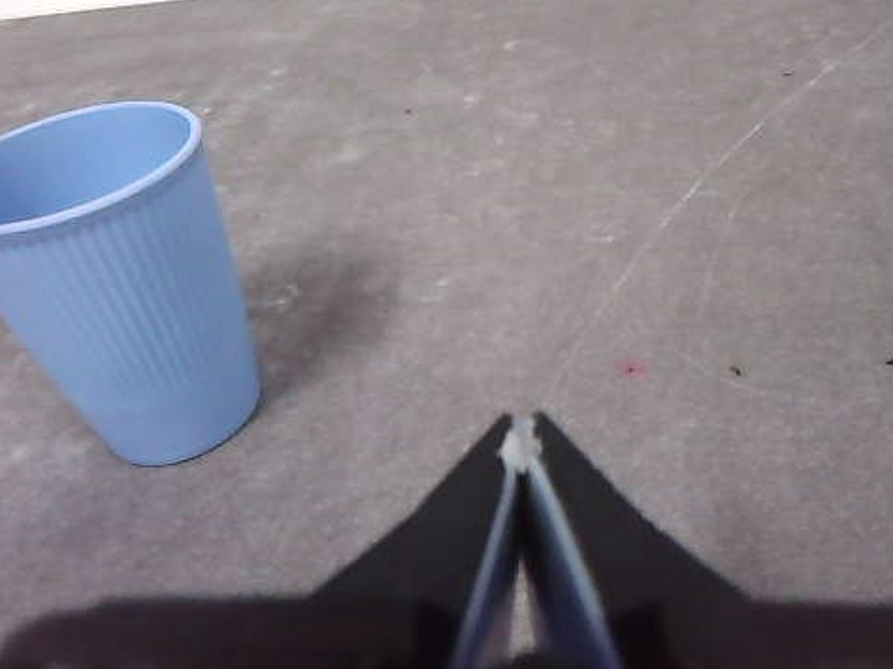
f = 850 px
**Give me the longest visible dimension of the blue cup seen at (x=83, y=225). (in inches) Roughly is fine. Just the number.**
5

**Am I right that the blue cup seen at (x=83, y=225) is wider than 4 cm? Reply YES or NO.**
YES

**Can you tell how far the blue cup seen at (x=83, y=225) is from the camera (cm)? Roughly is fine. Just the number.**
23

